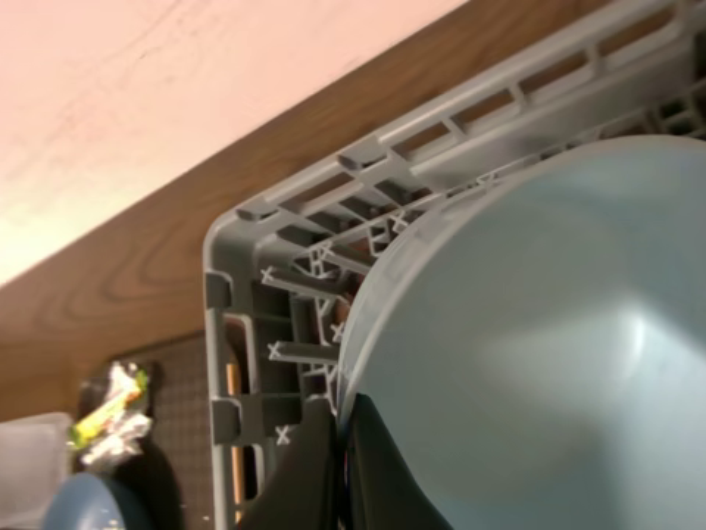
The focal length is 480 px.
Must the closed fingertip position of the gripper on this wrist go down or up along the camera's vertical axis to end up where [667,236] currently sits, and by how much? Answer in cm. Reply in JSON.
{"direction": "up", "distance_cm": 4.2}

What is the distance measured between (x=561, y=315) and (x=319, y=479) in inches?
4.30

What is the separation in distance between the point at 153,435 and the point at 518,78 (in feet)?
1.598

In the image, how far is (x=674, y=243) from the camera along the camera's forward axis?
13.4 cm

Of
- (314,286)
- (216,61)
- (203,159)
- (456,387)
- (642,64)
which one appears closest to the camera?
(456,387)

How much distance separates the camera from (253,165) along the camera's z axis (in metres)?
0.511

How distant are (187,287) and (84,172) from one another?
0.192 m

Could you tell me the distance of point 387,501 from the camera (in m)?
0.061

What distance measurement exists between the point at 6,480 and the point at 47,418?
11.4 cm

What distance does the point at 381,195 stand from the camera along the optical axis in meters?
0.353

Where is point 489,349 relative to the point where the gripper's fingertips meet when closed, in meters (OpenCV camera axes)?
(0.047, -0.008, 0.055)

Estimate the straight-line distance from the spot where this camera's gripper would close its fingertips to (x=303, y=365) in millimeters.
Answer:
307

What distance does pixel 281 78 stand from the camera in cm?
45.3

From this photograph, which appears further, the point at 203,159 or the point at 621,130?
the point at 203,159

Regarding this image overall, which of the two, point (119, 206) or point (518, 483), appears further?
point (119, 206)

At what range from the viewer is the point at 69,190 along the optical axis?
0.585m

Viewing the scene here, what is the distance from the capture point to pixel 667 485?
14.1cm

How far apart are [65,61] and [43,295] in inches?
19.33

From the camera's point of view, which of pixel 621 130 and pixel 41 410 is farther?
pixel 41 410

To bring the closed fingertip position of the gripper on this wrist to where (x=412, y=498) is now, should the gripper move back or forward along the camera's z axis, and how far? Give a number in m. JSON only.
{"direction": "back", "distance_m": 0.032}

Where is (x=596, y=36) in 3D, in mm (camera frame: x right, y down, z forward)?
(118, -111, 235)

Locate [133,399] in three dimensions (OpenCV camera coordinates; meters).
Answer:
(-0.240, 0.146, 0.507)

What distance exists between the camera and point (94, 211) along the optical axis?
641mm

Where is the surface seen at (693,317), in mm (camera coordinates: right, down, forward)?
(98, 15, 141)

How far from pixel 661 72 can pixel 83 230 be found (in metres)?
0.711

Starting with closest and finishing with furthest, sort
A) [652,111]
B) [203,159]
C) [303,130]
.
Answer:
[652,111] < [303,130] < [203,159]

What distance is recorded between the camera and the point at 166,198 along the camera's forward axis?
597 millimetres
